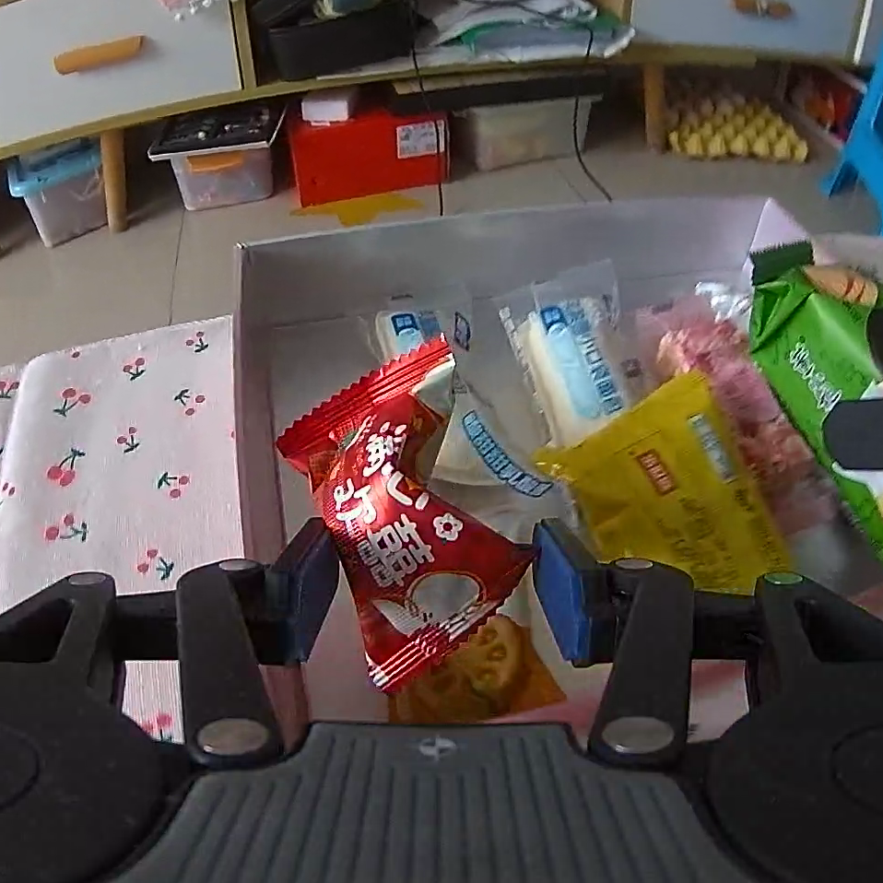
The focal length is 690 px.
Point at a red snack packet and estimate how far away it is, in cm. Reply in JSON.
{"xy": [427, 571], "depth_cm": 14.1}
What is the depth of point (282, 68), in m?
0.807
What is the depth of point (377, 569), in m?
0.142
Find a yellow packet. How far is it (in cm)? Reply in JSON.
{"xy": [662, 488], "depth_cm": 18.7}
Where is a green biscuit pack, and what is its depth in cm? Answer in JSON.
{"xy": [831, 337], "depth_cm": 16.0}
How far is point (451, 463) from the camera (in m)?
0.209
